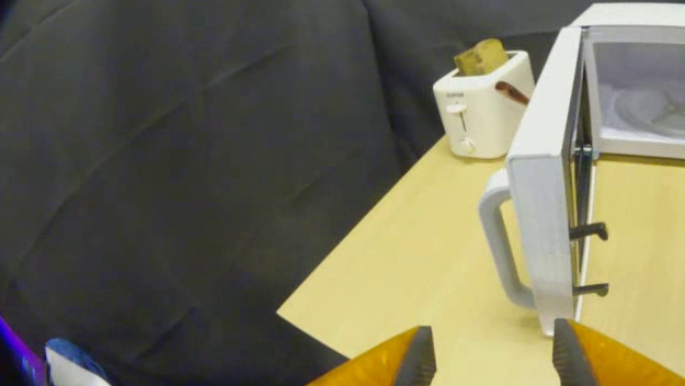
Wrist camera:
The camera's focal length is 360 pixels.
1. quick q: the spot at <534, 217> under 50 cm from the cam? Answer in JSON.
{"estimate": true}
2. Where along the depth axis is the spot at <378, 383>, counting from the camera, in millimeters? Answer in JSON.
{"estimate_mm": 100}
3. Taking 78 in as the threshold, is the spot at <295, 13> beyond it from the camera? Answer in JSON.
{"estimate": false}
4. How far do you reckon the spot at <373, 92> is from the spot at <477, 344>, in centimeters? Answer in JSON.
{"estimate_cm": 88.4}
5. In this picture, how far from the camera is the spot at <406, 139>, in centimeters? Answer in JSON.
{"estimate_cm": 118.7}
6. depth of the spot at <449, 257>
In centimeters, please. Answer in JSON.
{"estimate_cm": 47.3}
